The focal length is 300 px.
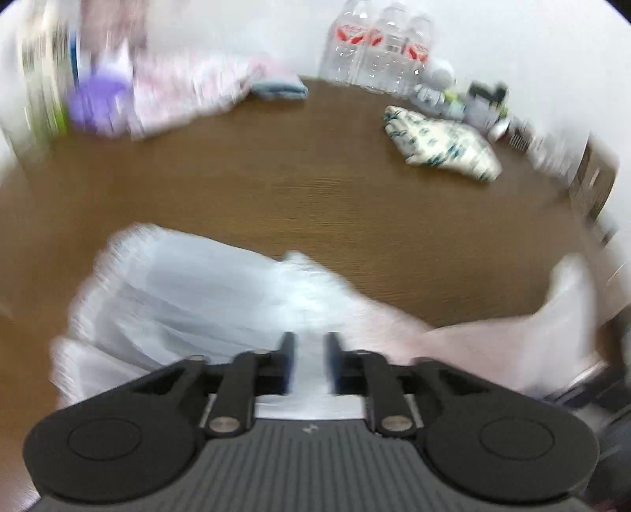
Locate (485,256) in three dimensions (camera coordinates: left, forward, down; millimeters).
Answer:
(-205, 307, -10)

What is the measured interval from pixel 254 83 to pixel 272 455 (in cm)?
46.5

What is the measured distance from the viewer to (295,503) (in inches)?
1.55

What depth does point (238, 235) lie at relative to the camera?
10.05 inches

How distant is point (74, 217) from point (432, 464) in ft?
1.108

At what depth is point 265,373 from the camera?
9.0cm

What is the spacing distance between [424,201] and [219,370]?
1.062 ft

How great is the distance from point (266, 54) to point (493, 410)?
631 mm

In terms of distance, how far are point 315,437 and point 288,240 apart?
0.214 meters

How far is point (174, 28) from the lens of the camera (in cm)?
37.8

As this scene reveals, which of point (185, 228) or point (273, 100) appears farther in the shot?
point (273, 100)

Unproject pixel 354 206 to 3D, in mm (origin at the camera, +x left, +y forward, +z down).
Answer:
(-45, 306, -62)

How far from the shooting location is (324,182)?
32.0cm

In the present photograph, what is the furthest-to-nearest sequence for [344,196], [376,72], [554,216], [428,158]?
[376,72]
[554,216]
[428,158]
[344,196]

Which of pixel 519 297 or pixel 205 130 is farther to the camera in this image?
pixel 205 130

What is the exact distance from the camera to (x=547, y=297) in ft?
0.969

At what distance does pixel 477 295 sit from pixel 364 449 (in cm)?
27.1

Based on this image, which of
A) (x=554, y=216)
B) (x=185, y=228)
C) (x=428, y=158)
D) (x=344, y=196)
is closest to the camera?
(x=185, y=228)

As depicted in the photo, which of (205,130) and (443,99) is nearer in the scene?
(205,130)

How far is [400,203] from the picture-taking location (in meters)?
0.326

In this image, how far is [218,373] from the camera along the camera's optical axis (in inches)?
3.33

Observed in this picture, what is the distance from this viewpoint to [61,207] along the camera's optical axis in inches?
9.16

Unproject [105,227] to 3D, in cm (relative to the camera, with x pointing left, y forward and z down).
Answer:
(19.8, 23.1, -3.6)
